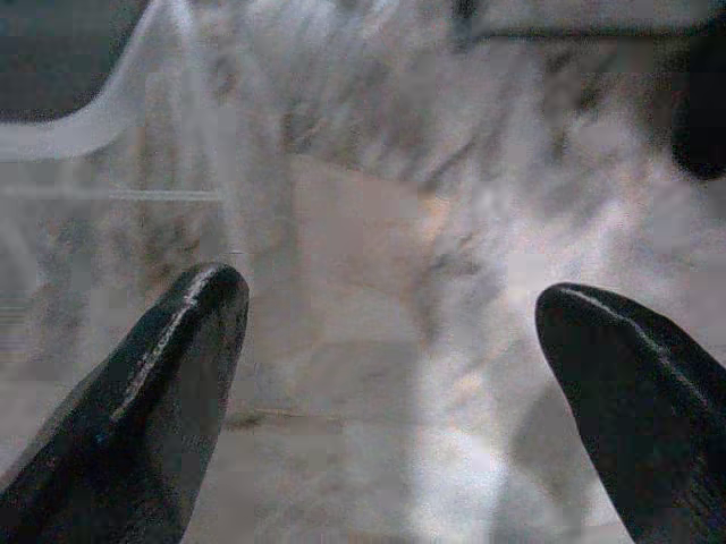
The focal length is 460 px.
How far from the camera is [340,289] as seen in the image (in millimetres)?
793

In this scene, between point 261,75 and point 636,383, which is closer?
point 636,383

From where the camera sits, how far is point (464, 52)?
37.54 inches

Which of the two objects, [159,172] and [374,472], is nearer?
[374,472]

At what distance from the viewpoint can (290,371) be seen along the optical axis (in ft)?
2.454

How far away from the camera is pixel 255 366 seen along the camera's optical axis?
2.483 feet

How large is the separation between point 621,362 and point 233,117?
98.2 centimetres

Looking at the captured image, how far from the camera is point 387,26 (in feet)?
3.310

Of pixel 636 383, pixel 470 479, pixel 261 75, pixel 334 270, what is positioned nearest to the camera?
pixel 636 383

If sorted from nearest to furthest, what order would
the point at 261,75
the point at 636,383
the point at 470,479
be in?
the point at 636,383 < the point at 470,479 < the point at 261,75

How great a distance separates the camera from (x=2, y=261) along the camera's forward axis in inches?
34.14

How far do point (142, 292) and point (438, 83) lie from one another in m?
0.693

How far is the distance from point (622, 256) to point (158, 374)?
33.06 inches

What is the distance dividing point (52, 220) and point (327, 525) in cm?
75.6

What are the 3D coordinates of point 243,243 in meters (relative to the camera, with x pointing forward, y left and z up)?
(0.754, 0.203, 0.046)

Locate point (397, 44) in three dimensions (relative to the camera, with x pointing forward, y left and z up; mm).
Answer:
(983, -64, 484)

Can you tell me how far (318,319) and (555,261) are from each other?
1.333ft

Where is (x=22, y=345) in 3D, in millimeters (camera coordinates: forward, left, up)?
(810, 609, -130)

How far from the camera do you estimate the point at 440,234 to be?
80.5cm

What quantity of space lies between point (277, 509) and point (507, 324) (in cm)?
44.0

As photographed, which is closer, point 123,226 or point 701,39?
point 701,39

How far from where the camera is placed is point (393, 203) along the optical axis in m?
0.837

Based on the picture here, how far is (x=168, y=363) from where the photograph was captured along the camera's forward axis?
65 millimetres
